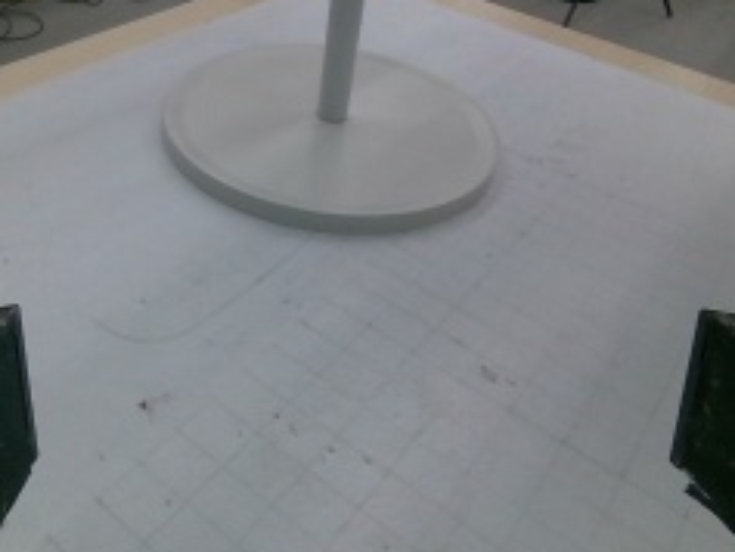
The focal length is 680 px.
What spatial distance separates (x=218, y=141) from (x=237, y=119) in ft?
0.090

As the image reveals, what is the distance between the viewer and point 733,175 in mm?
470

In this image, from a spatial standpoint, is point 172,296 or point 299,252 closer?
point 172,296

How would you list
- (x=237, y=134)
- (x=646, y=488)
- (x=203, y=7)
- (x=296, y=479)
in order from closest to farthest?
1. (x=296, y=479)
2. (x=646, y=488)
3. (x=237, y=134)
4. (x=203, y=7)

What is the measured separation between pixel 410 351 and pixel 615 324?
10.6 cm

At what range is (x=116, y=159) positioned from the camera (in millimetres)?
373

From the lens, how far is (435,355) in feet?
0.990

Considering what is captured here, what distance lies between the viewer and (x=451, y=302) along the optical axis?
33.0 cm

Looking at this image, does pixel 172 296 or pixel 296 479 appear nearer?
pixel 296 479

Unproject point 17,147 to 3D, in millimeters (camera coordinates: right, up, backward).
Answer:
(-202, 75, -369)

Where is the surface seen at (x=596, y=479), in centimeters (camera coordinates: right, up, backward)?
(8.7, -7.8, -26.8)

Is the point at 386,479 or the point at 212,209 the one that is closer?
the point at 386,479

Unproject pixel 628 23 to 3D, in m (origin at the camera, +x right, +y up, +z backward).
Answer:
(0.895, 0.878, -2.488)

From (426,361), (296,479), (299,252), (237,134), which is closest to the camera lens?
(296,479)

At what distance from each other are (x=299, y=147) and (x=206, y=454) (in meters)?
0.205

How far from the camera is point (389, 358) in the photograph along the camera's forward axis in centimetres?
29.6

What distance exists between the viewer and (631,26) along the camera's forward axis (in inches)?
96.72

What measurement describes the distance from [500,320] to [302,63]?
0.247 metres

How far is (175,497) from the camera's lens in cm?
22.9

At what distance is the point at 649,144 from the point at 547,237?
15.4cm

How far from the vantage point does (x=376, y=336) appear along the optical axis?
0.304 m

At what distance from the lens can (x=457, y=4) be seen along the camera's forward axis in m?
0.657

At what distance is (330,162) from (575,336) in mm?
161
